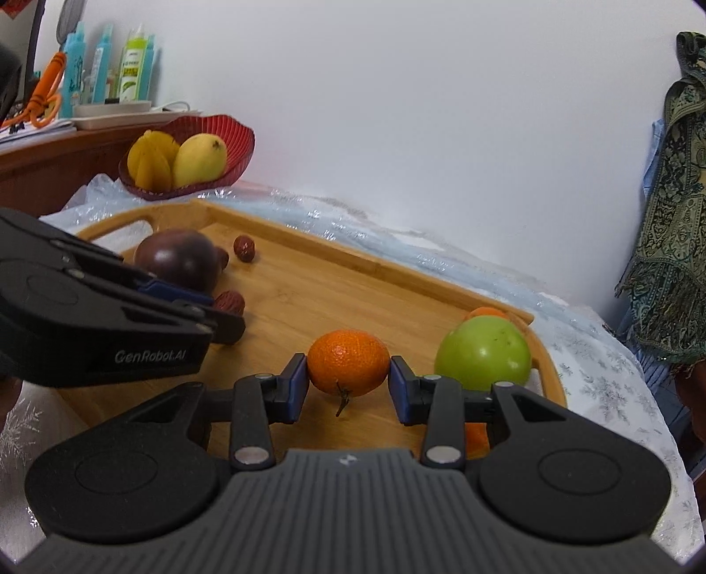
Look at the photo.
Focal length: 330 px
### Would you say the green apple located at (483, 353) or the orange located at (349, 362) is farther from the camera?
The green apple.

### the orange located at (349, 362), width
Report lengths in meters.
0.034 m.

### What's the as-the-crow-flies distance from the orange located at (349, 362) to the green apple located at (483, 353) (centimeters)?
8.0 cm.

